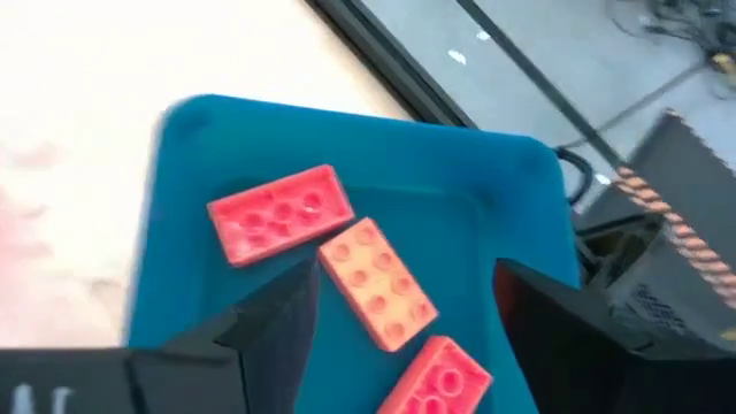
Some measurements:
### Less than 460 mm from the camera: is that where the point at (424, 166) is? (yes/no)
Yes

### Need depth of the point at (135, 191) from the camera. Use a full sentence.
The point at (135, 191) lies at roughly 193 mm from the camera.

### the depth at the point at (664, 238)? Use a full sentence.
The camera depth at the point at (664, 238) is 222 mm.

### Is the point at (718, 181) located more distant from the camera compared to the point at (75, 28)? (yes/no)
Yes

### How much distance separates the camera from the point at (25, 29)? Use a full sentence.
From where the picture was taken, the point at (25, 29) is about 201 mm away.

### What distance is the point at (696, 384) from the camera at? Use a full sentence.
Seen from the camera, the point at (696, 384) lies at a depth of 47 mm.

